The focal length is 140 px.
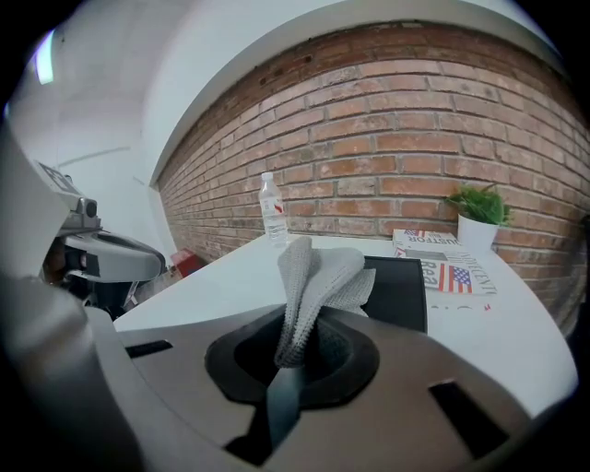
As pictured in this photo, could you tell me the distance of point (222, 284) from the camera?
11.32 inches

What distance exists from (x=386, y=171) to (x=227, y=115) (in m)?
0.732

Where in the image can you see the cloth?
(313,276)

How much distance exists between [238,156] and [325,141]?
16.06 inches

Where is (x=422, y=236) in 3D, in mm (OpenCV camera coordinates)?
(323, 4, 283)

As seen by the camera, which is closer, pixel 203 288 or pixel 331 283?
pixel 331 283

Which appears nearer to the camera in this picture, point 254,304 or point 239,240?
point 254,304

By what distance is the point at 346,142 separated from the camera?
0.342 metres

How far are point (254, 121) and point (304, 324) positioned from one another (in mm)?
659

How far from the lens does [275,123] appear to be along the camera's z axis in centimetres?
42.1

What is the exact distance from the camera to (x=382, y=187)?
33.8 centimetres

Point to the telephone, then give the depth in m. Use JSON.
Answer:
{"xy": [398, 291], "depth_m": 0.096}

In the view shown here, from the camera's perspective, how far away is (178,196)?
3.697 feet

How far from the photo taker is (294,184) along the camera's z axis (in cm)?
47.1

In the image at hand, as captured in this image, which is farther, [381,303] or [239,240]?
[239,240]

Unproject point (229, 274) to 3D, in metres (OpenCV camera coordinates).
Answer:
(-0.170, 0.100, 0.326)

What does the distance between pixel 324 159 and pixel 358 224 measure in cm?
22.6

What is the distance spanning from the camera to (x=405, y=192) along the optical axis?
1.017 ft

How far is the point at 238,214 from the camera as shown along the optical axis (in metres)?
0.686
